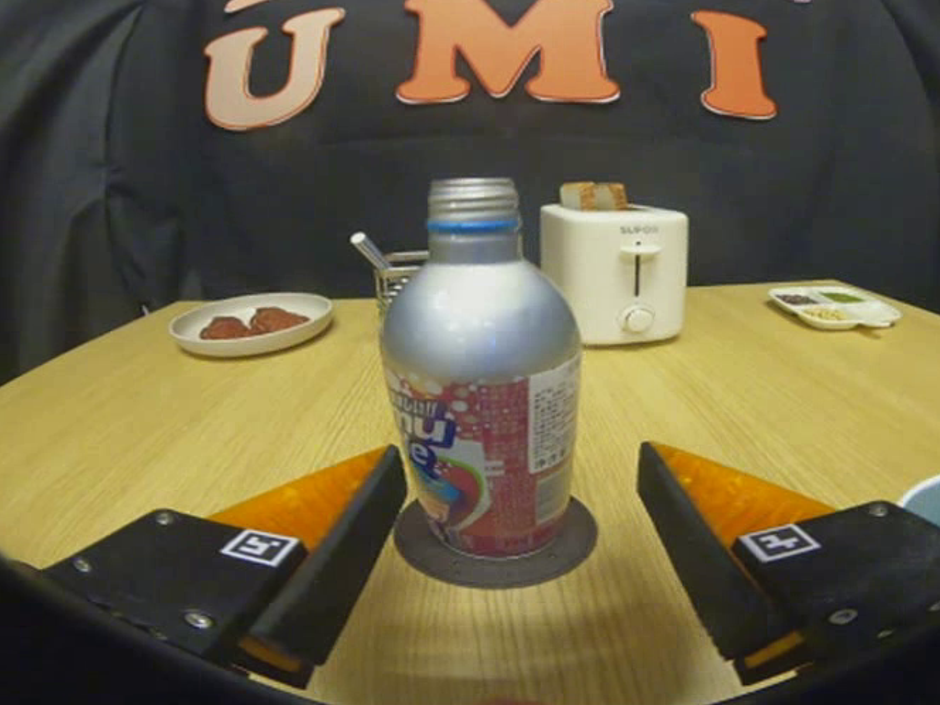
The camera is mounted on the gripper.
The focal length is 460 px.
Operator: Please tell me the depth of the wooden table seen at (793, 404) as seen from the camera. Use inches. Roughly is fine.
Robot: roughly 13in
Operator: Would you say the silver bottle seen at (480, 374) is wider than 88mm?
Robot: no
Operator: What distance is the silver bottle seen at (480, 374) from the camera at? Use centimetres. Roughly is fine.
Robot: roughly 14cm
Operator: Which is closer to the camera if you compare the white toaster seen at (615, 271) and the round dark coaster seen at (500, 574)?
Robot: the round dark coaster
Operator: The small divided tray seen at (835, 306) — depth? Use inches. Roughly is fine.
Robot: roughly 20in
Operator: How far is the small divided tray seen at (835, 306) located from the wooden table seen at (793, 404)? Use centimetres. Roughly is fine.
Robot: roughly 28cm
